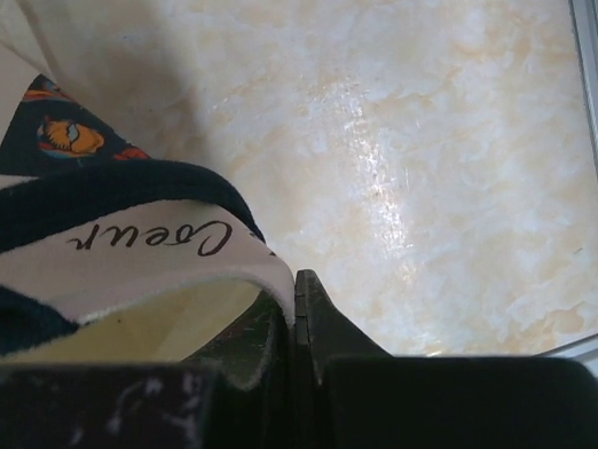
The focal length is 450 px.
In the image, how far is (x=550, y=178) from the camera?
1.160 feet

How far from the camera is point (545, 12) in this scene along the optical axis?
1.042 feet

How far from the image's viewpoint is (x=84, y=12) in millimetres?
299

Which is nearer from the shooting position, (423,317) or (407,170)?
(407,170)

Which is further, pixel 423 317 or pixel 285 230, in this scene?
pixel 423 317

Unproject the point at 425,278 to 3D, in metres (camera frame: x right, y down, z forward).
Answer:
(0.105, 0.045, 0.371)

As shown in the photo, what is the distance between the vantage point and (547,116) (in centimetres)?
33.9

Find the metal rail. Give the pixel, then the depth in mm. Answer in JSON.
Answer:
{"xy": [590, 103], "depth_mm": 339}

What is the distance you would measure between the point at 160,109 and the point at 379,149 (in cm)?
16.3

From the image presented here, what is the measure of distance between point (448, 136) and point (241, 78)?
0.162 meters

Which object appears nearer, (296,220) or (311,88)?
(311,88)

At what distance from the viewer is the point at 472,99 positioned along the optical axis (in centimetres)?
33.2

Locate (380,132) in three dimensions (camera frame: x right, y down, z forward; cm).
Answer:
(6.2, -7.0, 33.5)

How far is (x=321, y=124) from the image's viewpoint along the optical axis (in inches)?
13.02

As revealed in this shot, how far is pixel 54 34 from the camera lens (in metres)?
0.302

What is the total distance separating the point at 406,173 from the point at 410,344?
149mm

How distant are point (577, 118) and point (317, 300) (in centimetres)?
33.1

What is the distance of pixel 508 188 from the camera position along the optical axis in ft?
1.160
